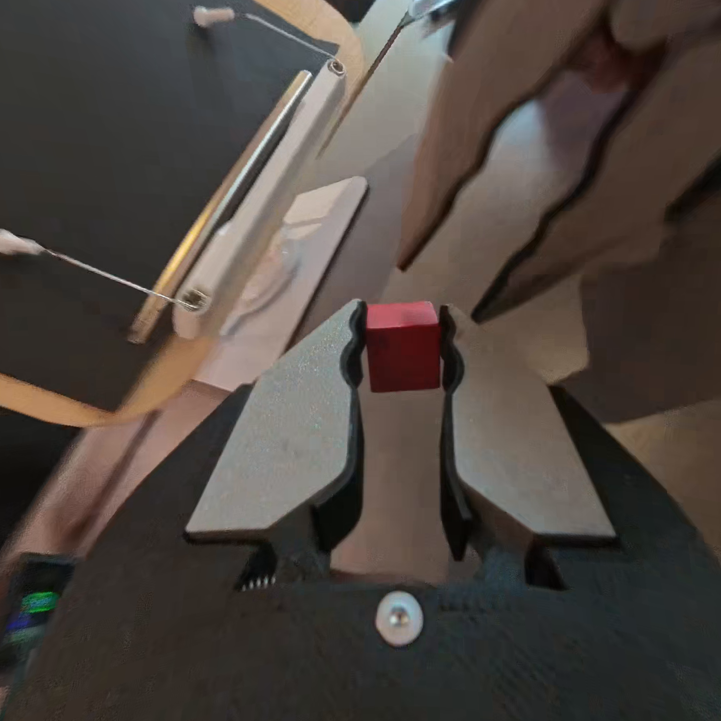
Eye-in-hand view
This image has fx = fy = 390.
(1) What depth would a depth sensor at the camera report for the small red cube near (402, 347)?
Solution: about 132 millimeters
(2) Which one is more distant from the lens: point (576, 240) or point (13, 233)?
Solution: point (13, 233)
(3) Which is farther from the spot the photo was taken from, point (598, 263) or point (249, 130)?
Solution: point (249, 130)
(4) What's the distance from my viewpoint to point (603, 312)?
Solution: about 159 millimeters
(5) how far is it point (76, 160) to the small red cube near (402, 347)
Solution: about 217 millimeters
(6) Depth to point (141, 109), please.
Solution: about 241 millimeters
